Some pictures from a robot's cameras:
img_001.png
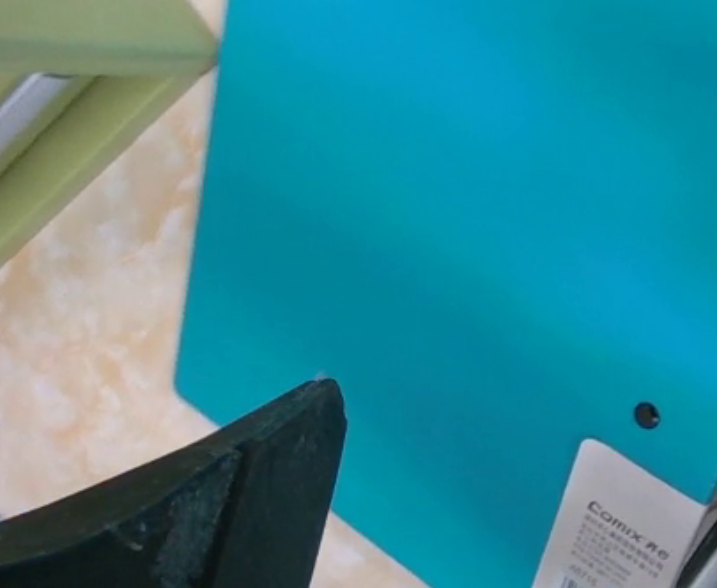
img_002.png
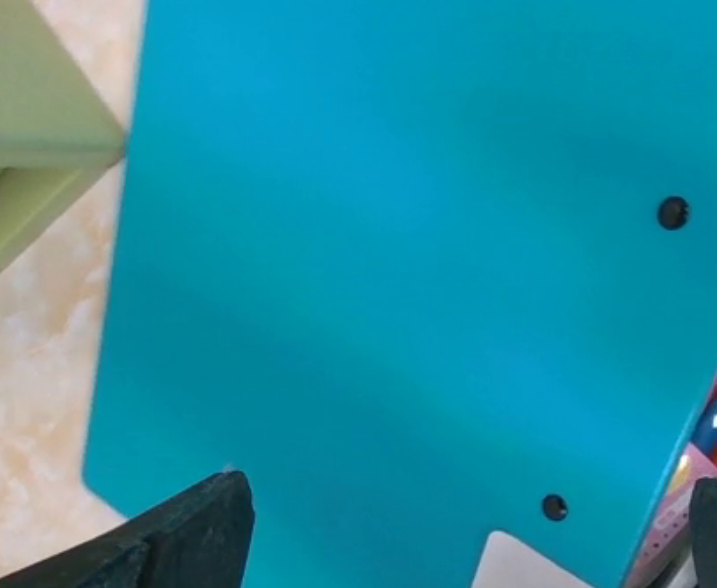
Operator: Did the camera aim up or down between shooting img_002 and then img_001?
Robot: Down
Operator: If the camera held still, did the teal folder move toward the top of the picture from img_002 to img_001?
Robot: Yes
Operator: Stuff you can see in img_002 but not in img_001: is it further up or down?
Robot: Up
